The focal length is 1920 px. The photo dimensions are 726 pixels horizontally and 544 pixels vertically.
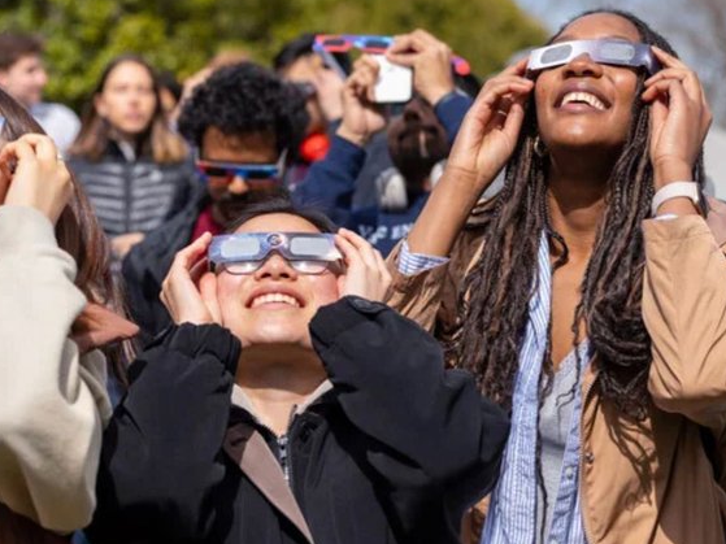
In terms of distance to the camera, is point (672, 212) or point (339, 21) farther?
point (339, 21)

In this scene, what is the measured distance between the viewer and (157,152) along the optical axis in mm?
8196

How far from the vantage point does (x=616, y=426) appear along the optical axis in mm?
3737

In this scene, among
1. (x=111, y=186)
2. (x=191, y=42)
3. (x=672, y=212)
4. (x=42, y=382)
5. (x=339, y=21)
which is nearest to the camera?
(x=42, y=382)

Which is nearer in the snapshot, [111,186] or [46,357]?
[46,357]

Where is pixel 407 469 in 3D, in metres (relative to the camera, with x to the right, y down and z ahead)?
(0.08, 0.34, 3.34)

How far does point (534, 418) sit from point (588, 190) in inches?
21.7

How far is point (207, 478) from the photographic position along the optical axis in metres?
3.28

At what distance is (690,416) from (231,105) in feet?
8.43

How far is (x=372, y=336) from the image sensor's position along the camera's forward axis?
3.38 m

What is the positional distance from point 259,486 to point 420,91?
269 centimetres

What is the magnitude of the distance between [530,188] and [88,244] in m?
0.98

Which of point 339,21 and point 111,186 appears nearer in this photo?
point 111,186

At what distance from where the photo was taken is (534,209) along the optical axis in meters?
4.07

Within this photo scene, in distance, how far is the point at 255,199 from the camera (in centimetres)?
576

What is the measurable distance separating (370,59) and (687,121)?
248 centimetres

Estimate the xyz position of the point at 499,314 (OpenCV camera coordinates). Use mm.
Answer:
(278, 88, 3915)

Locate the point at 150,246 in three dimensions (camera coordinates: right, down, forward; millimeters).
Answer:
(-643, -79, 5889)

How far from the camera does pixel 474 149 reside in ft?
13.1

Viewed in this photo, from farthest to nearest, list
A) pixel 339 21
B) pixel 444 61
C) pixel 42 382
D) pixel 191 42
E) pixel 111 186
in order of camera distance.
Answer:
pixel 339 21 > pixel 191 42 > pixel 111 186 > pixel 444 61 > pixel 42 382

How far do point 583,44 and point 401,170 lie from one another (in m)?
2.03

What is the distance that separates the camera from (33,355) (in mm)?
3134

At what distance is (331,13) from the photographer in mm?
24268
